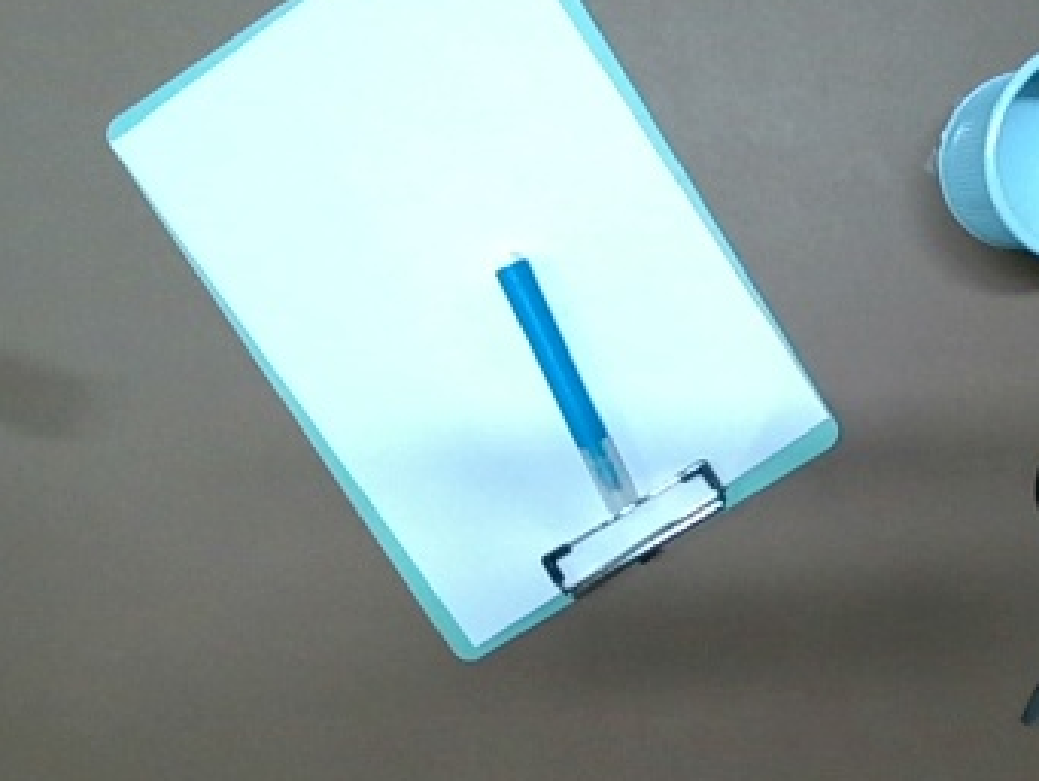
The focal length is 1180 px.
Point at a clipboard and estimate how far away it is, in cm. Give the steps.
Pixel: (426, 120)
Edges: (284, 401), (668, 150)
Span in the image = sqrt((668 - 284)**2 + (401 - 150)**2) = 459 px
Real span ~ 22.1 cm
Depth = focal length * real span / span in the image = 1180 * 22.1 / 459 = 56.8 cm
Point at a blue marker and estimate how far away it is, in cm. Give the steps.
Pixel: (524, 287)
Edges: (510, 266), (625, 507)
Span in the image = sqrt((625 - 510)**2 + (507 - 266)**2) = 267 px
Real span ~ 12.8 cm
Depth = focal length * real span / span in the image = 1180 * 12.8 / 267 = 56.6 cm
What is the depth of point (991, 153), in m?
0.448
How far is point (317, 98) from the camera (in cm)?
54.6
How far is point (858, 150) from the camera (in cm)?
54.9
